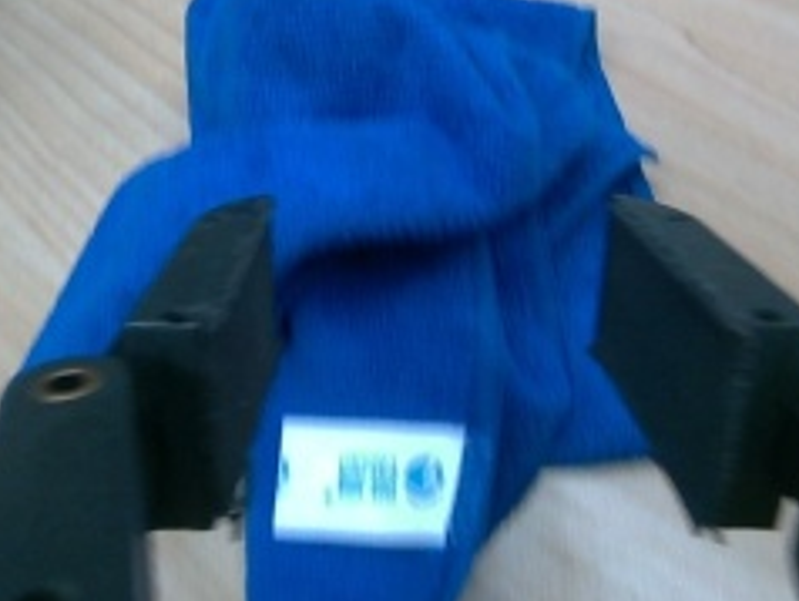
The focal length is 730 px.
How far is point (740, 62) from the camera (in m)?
0.215
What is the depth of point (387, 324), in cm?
14.4
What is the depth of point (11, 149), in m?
0.225
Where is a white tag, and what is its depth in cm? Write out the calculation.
Position in the image: (367, 481)
Edges: (279, 478), (453, 486)
Span in the image = sqrt((453 - 279)^2 + (486 - 478)^2) = 174 px
Physical span ≈ 3.2 cm
Depth = focal length * physical span / span in the image = 730 * 3.2 / 174 = 13.4 cm
